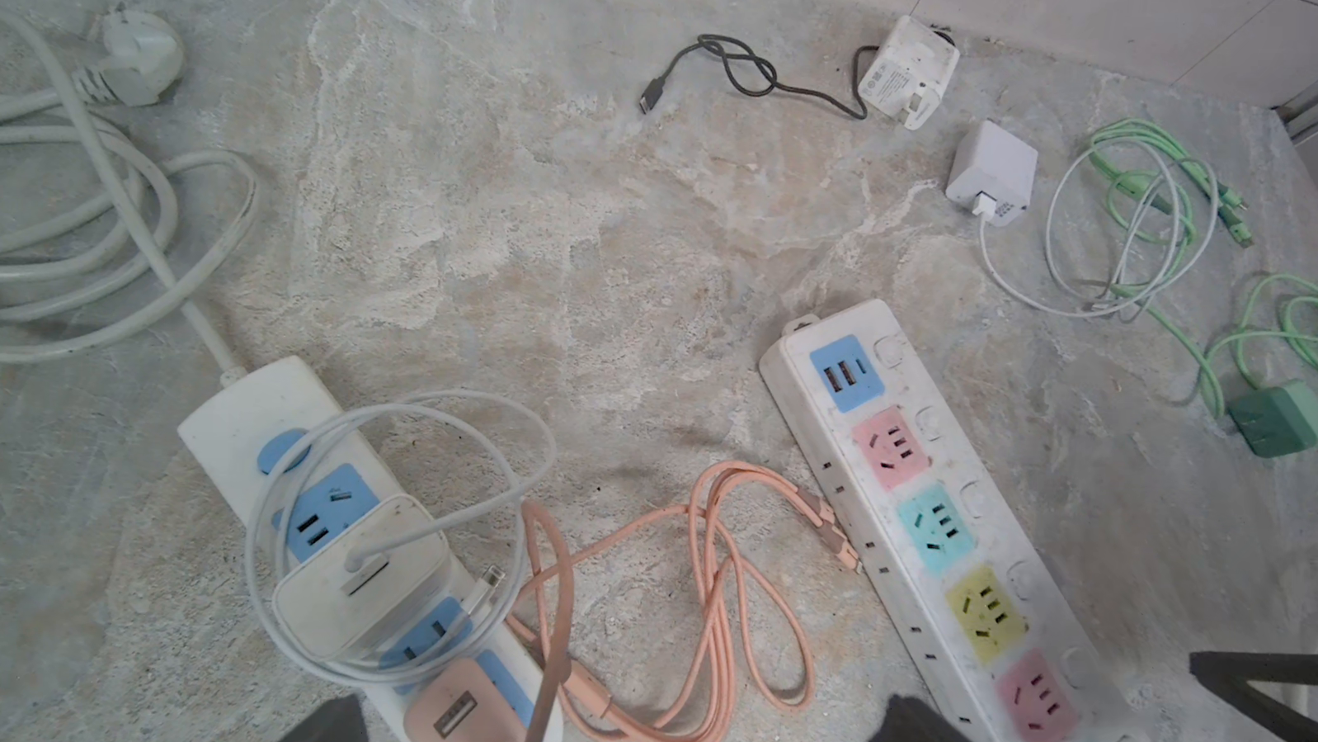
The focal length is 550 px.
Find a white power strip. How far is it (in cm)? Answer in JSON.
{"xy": [999, 646], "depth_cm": 26.5}
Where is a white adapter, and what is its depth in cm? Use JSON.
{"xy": [906, 82], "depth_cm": 39.6}
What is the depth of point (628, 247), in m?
0.33
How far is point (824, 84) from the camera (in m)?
0.41
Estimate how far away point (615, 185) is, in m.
0.34
